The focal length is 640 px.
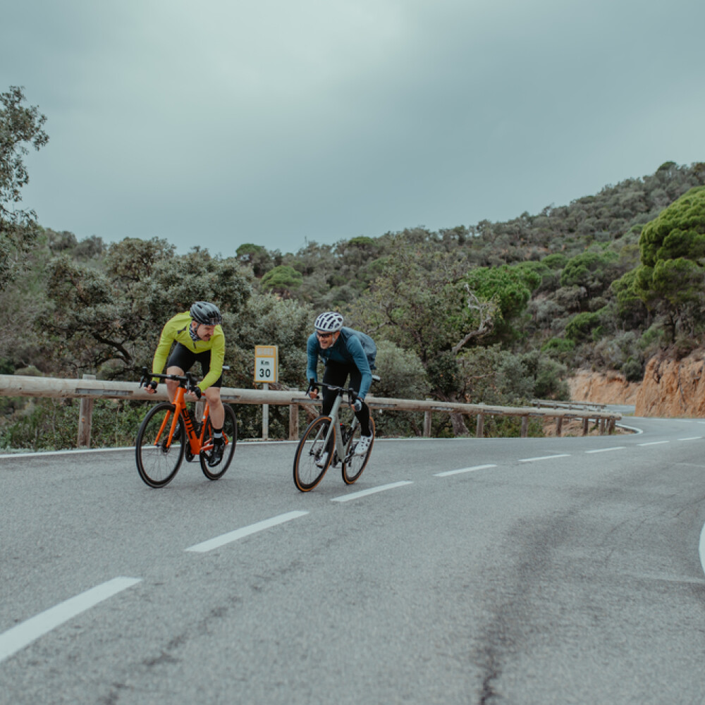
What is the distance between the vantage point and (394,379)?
75.8 feet

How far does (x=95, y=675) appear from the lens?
2.38 metres

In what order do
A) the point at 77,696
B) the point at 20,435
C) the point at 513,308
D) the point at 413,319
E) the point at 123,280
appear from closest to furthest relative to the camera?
the point at 77,696
the point at 20,435
the point at 123,280
the point at 413,319
the point at 513,308

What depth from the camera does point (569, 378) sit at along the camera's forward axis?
61062 millimetres

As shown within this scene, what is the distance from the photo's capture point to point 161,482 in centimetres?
616

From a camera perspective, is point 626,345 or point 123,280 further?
point 626,345

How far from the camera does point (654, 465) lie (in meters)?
11.2

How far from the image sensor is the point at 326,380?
707cm

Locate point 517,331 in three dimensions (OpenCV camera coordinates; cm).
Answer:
(1138, -143, 4438)

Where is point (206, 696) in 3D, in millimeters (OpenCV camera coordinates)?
(-514, 1215, 2273)

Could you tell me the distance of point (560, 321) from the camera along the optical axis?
6950 cm

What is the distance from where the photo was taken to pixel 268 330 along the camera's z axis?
890 inches

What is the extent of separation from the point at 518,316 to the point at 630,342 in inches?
753

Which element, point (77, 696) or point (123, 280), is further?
point (123, 280)

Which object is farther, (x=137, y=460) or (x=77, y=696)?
(x=137, y=460)

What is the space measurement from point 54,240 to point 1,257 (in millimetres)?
56670

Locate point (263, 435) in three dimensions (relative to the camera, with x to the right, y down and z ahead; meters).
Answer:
(-1.71, 1.59, 12.34)

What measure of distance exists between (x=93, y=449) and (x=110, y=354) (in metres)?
14.6

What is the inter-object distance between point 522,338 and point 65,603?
5238cm

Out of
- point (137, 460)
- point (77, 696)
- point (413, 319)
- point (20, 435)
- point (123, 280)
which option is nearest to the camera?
point (77, 696)

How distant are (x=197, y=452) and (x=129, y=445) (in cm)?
520

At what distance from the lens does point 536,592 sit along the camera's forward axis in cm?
371

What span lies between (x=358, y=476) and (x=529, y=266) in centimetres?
7442
